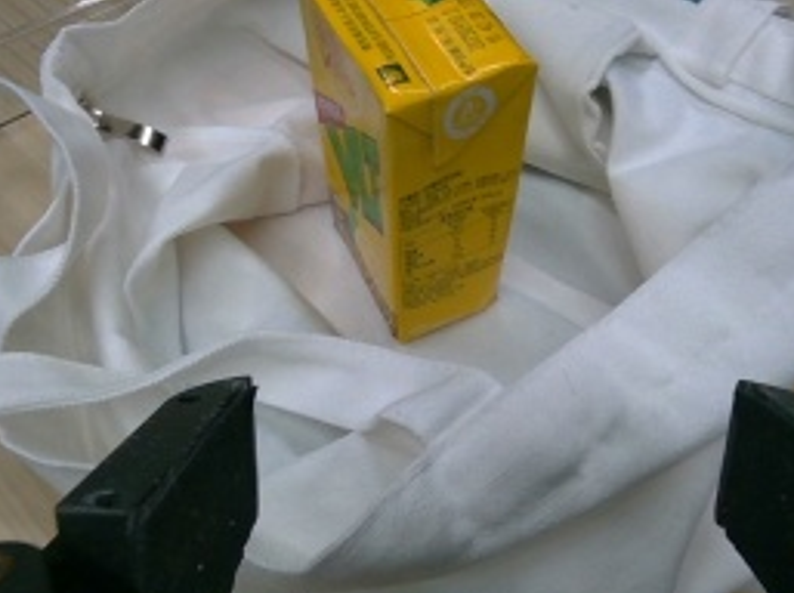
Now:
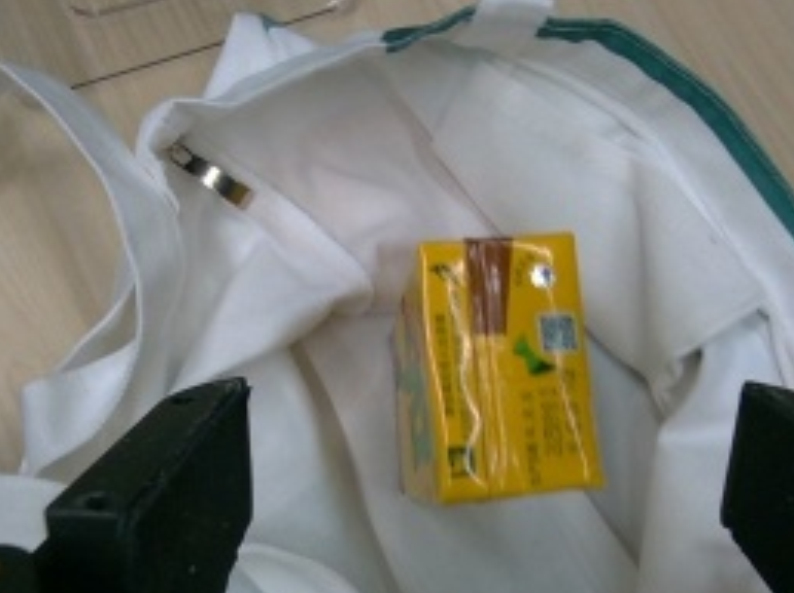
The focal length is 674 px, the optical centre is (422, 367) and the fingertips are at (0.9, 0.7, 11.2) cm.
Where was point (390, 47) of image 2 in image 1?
out of view
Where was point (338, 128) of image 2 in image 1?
[229, 82]
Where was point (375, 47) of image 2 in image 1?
out of view
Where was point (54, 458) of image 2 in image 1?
[15, 316]
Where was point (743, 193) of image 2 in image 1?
out of view
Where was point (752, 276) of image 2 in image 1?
[618, 16]
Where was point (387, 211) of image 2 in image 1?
[290, 106]
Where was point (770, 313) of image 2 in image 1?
[652, 44]
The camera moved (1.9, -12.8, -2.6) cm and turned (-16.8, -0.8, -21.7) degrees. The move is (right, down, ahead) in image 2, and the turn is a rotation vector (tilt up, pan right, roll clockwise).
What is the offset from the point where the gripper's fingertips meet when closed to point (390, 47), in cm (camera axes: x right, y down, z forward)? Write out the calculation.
Same point in image 1: out of view, so can't triangulate
Estimated depth ≈ 21.7 cm
Right of the camera = (x - centre x) * depth / focal length = (390 - 422) * 21.7 / 674 = -1.0 cm
Down from the camera = (y - centre y) * depth / focal length = (47 - 367) * 21.7 / 674 = -10.3 cm
Offset = (right, down, depth) - fingertips = (-1.0, -10.3, 21.7) - (0.9, 0.7, 11.2) = (-1.9, -11.0, 10.5) cm
Is that point where the fingertips would close? no
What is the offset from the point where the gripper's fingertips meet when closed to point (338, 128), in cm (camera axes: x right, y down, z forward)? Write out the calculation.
Same point in image 1: (229, 82)
Lens distortion: small
Corrected for the turn = (229, 82) rotated by (16.8, 0.8, 21.7) degrees = (385, -253)
Disparity in y = -253 - 128 = -381 px
Pixels from centre = -253 - 367 = -620 px
Depth = (focal length * move down - pixels from centre * move ahead) / disparity = (674 * (-12.8) - (-620) * (-2.6)) / (-381) = (-8627.2 - 1612) / (-381) = -10239.2 / (-381) = 26.9 cm
Right of the camera = (x - centre x) * depth / focal length = (338 - 422) * 26.9 / 674 = -3.4 cm
Down from the camera = (y - centre y) * depth / focal length = (128 - 367) * 26.9 / 674 = -9.5 cm
Offset = (right, down, depth) - fingertips = (-3.4, -9.5, 26.9) - (0.9, 0.7, 11.2) = (-4.3, -10.2, 15.7) cm
Is that point where the fingertips would close? no
